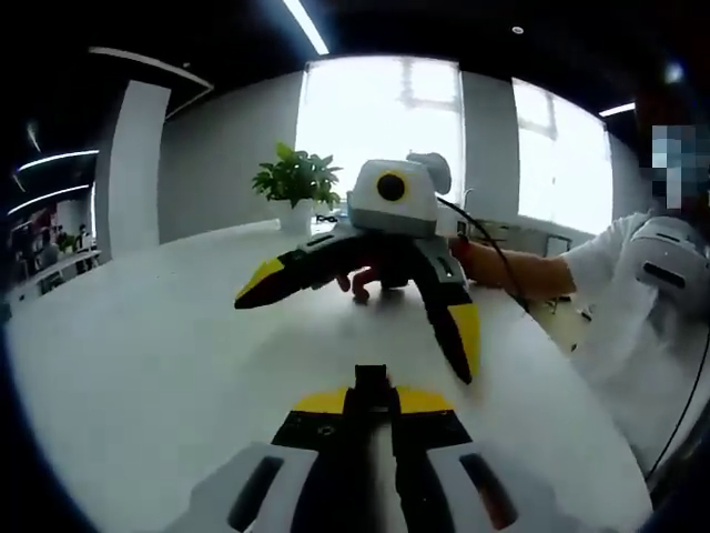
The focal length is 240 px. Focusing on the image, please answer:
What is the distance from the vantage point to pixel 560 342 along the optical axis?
131.6cm

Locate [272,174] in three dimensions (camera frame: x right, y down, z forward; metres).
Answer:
(-0.386, -0.431, 0.847)

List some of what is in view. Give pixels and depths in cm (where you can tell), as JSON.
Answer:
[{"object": "white table", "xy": [156, 368]}, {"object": "black plastic buckle", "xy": [371, 378], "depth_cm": 13.5}, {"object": "potted plant", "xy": [295, 183], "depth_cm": 80.0}]

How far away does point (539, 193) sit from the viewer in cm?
196.2

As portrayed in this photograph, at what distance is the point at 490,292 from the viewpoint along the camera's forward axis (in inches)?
12.36

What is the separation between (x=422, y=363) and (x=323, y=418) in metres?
0.110

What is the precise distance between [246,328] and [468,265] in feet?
0.973

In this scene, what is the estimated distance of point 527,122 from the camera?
67.44 inches

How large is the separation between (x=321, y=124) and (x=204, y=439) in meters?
2.654

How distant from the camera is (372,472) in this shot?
0.083 metres

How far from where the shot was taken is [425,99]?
1.867m

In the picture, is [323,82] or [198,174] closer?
[323,82]

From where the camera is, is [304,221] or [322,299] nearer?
[322,299]

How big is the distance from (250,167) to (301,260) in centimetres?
259.9

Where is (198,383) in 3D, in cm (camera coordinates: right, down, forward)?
(-12.0, 7.4, 12.4)

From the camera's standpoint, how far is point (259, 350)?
6.86 inches

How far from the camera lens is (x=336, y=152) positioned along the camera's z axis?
84.94 inches

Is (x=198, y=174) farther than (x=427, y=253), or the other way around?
(x=198, y=174)
